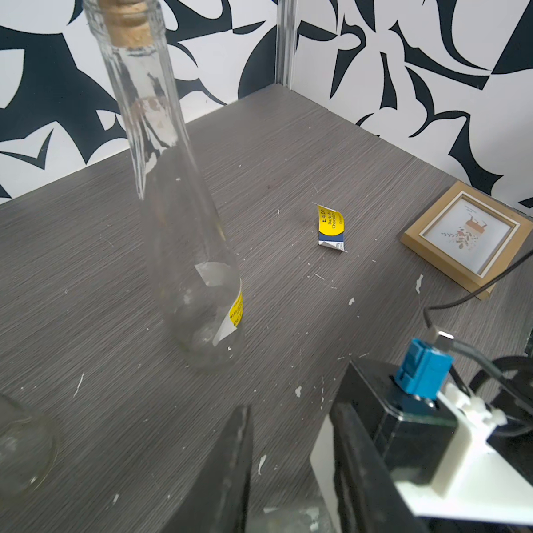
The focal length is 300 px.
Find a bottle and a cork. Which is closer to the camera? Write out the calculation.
Bottle: at (195, 278), depth ≈ 21.5 cm
Cork: at (133, 34), depth ≈ 12.0 cm
Compare the depths: 12.0 < 21.5
Answer: cork
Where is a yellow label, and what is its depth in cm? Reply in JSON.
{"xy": [331, 223], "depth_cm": 48.2}
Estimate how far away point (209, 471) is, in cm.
6.2
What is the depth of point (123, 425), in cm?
30.8
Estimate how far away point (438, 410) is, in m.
0.103
